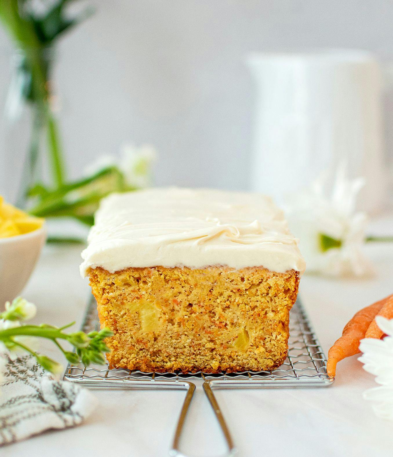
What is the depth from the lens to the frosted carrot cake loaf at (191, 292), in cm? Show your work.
Opposite edges: (80, 269), (304, 269)
True span across the view ~ 11.9 cm
Apparent span = 304 - 80 = 224 px
Focal length ~ 1180 px
Depth = focal length * true span / apparent span = 1180 * 11.9 / 224 = 62.7 cm
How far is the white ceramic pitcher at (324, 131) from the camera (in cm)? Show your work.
Opposite edges: (359, 50), (359, 210)
True span across the view ~ 12.5 cm
Apparent span = 210 - 50 = 160 px
Depth = focal length * true span / apparent span = 1180 * 12.5 / 160 = 92.2 cm
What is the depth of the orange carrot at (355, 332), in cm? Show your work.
Opposite edges: (387, 296), (332, 377)
True span across the view ~ 5.4 cm
Apparent span = sqrt((387 - 332)**2 + (377 - 296)**2) = 98 px
Depth = focal length * true span / apparent span = 1180 * 5.4 / 98 = 65.0 cm
